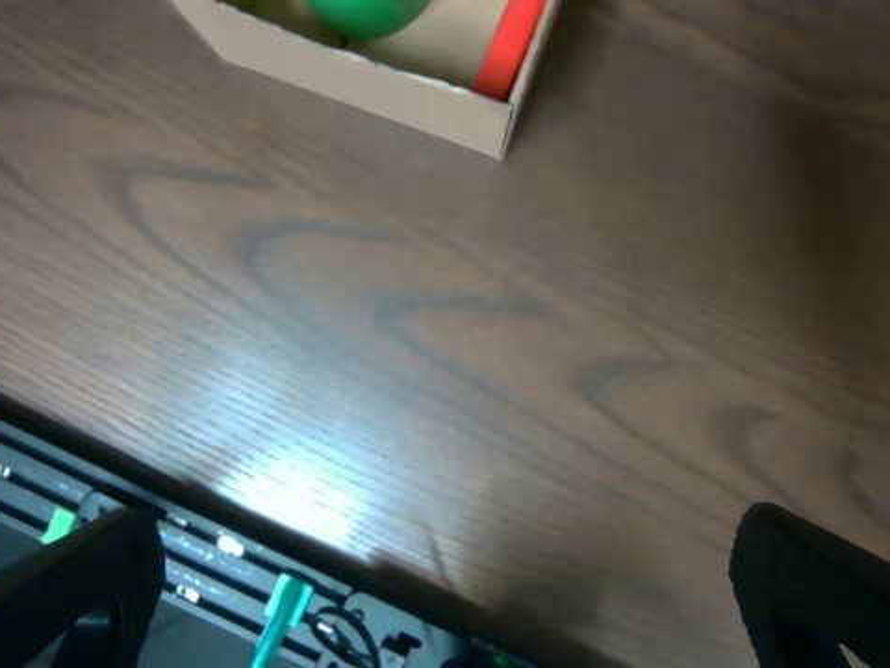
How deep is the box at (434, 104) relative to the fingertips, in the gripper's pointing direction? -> Roughly 10.4 inches ahead of the tips.
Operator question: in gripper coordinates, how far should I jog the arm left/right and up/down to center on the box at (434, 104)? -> It's 0.3 inches to the left and 1.9 inches up.
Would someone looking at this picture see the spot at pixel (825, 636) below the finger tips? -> Yes.
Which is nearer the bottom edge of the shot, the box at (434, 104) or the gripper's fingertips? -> The gripper's fingertips are closer to the bottom edge than the box at (434, 104).
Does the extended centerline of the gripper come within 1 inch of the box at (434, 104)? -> no
